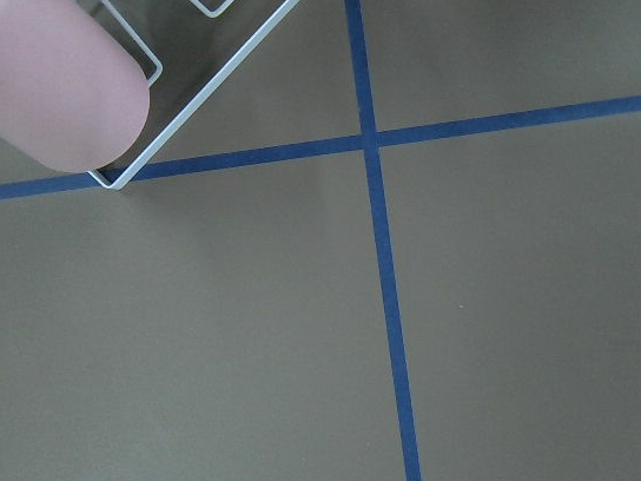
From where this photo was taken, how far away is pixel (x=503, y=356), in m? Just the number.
0.358
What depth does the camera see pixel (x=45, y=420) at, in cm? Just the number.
37.5
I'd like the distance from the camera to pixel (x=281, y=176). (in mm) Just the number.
363
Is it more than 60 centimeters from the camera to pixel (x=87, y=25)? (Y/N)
N
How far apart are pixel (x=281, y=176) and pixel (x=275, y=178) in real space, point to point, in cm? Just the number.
0.4
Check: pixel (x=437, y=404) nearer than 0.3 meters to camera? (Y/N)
N
